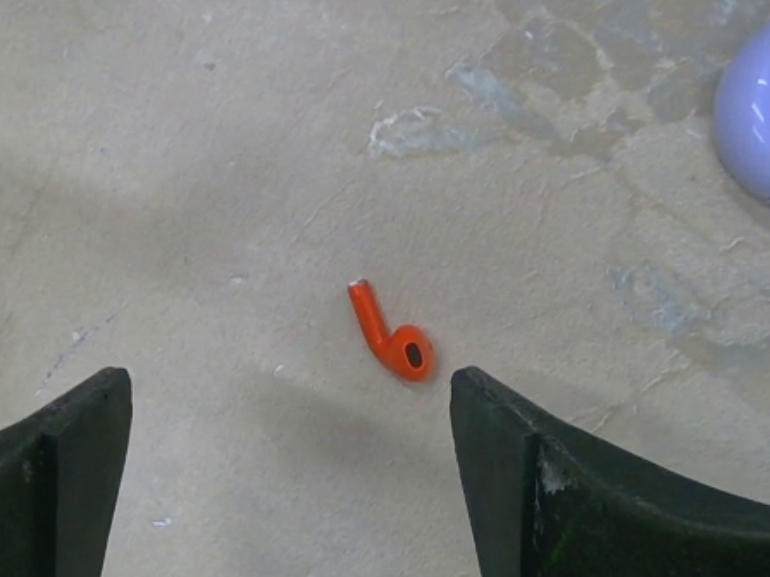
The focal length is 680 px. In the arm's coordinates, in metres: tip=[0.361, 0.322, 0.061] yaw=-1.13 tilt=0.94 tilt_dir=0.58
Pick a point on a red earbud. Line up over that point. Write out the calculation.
Red earbud: pixel (405, 352)
Going straight down, the gripper lands at: (322, 370)
Gap right in the image: about 0.024 m
Gap up in the image: about 0.006 m
Image right, in the arm's axes = (cos(yaw), sin(yaw)) = (cos(-1.13), sin(-1.13)) = (0.427, -0.904)
Image up, in the arm's axes = (-sin(yaw), cos(yaw)) = (0.904, 0.427)
Move = gap right * image right + gap up * image up = 0.024 * (0.427, -0.904) + 0.006 * (0.904, 0.427) = (0.016, -0.019) m
Target = tip + move = (0.361, 0.322) + (0.016, -0.019) = (0.377, 0.303) m
Distance to move = sqrt(0.016^2 + (-0.019)^2) = 0.025 m
Lined up to begin with (within 0.02 m)? 0.025 >= 0.02, so no
